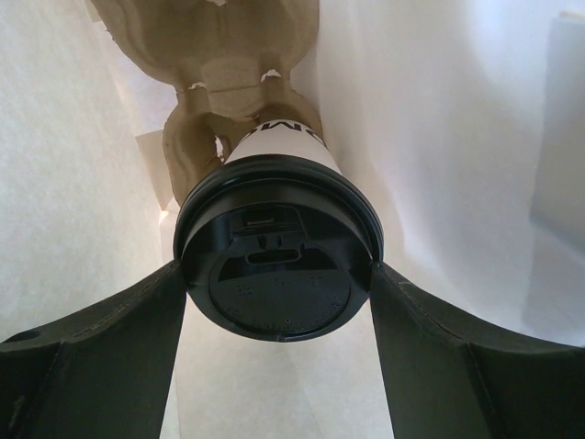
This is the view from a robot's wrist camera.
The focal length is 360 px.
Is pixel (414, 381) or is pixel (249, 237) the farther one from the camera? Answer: pixel (249, 237)
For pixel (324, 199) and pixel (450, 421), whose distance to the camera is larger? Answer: pixel (324, 199)
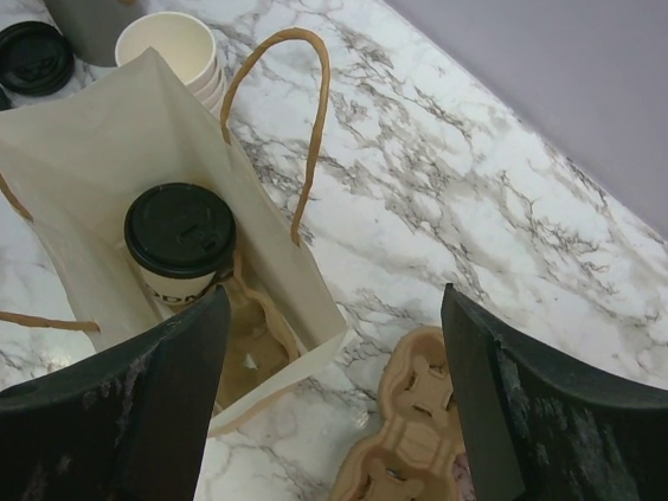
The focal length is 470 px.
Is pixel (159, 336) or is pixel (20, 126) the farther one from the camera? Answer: pixel (20, 126)
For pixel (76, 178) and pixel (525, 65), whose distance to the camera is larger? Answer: pixel (525, 65)
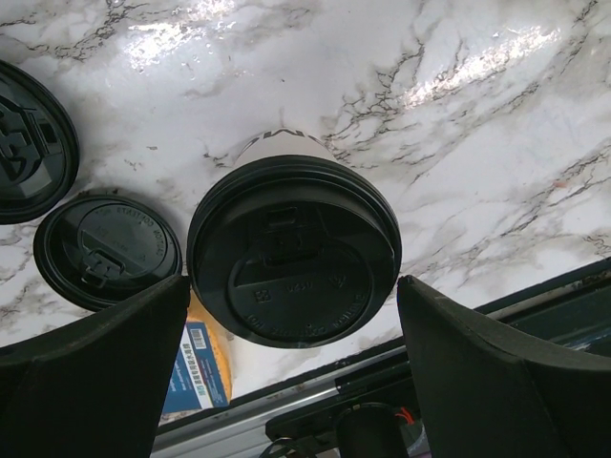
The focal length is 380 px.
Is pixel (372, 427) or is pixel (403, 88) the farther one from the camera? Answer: pixel (372, 427)
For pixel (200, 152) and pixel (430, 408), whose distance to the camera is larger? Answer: pixel (200, 152)
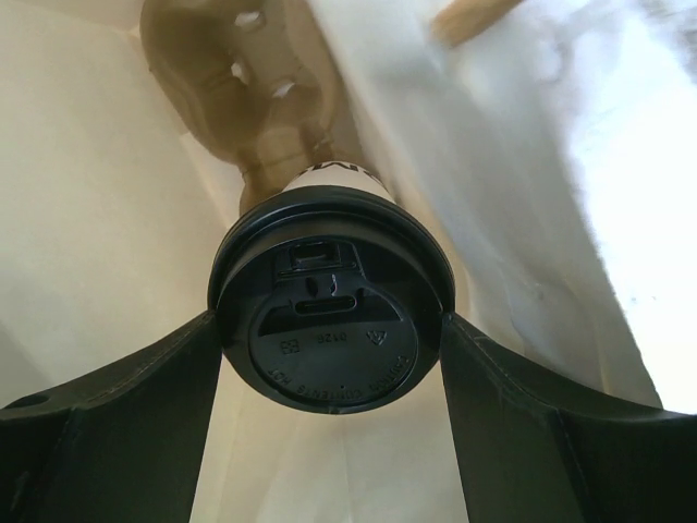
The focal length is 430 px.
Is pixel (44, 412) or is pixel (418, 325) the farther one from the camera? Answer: pixel (418, 325)
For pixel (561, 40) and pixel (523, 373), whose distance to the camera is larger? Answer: pixel (561, 40)
